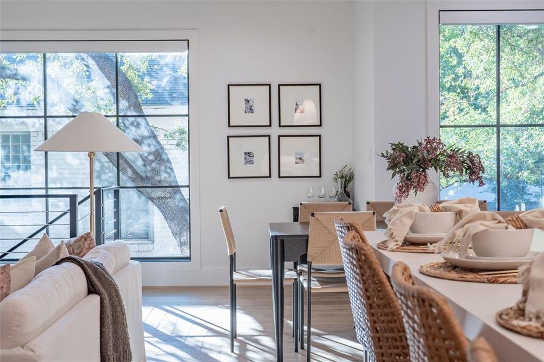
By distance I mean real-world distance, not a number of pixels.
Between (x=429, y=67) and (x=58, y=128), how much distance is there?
382 cm

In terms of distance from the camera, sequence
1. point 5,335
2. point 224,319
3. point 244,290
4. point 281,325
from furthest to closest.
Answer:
point 244,290 > point 224,319 > point 281,325 > point 5,335

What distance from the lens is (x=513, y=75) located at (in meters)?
5.08

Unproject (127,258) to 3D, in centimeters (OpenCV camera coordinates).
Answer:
(-82, 44, 311)

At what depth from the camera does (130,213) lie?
585 centimetres

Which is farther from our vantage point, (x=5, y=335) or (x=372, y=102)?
(x=372, y=102)

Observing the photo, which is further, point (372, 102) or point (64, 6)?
point (64, 6)

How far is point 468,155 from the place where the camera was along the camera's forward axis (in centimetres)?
352

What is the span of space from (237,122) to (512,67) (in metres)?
2.74

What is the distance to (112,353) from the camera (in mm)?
2352

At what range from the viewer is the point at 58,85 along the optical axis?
5.82 metres

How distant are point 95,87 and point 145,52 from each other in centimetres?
65

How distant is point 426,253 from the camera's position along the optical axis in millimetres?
1711

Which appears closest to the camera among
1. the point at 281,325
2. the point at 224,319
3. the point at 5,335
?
the point at 5,335

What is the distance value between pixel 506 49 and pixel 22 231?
17.0 ft

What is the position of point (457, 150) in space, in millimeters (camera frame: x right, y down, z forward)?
(1206, -198, 3553)

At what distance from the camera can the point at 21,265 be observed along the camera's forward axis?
6.85 feet

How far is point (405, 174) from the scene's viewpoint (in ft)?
11.2

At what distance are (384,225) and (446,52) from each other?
2.02m

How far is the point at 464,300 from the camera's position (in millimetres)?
1057

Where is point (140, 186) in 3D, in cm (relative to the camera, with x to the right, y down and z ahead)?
(-140, 6, 584)

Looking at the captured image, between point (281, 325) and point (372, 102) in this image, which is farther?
point (372, 102)

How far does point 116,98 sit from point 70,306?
4.05 m
